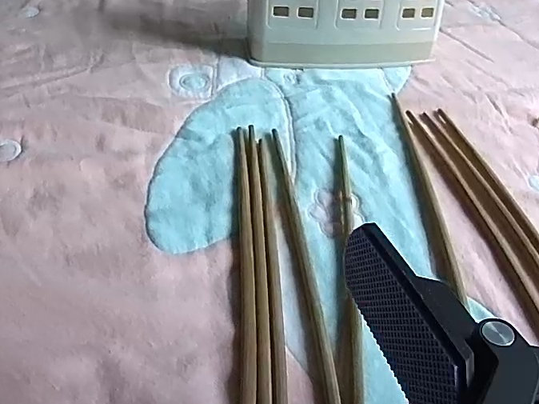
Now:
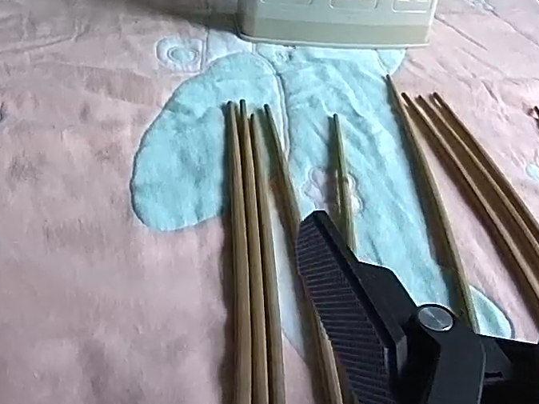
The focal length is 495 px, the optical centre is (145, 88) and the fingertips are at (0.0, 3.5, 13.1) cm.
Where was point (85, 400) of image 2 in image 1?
out of view
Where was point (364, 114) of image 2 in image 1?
[369, 134]
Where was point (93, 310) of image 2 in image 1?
[109, 327]
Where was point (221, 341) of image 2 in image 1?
[228, 355]
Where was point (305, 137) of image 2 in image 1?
[312, 159]
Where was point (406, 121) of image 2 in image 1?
[410, 138]
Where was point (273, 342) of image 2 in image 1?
[278, 356]
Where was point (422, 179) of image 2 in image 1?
[424, 195]
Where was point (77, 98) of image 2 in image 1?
[93, 128]
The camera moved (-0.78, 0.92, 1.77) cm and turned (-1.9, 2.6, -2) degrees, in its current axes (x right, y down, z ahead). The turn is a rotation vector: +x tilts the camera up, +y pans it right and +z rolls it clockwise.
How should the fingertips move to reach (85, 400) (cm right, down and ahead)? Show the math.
Same point in image 1: out of view, so can't triangulate
Estimated depth ≈ 17.5 cm
Right of the camera ≈ -2.5 cm
Down from the camera ≈ 13.0 cm
Offset = (right, down, depth) - fingertips = (-2.5, 13.0, 17.5) - (0.0, 3.5, 13.1) = (-2.5, 9.5, 4.4) cm
Would closing now pinch that exact spot? no
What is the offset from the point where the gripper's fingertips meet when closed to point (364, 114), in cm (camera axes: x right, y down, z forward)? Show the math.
Same point in image 1: (369, 134)
Lens distortion: too large to triangulate
Estimated depth ≈ 33.5 cm
Right of the camera ≈ 15.9 cm
Down from the camera ≈ 1.9 cm
Offset = (right, down, depth) - fingertips = (15.9, 1.9, 33.5) - (0.0, 3.5, 13.1) = (15.9, -1.6, 20.4) cm
Would closing now pinch that exact spot? no
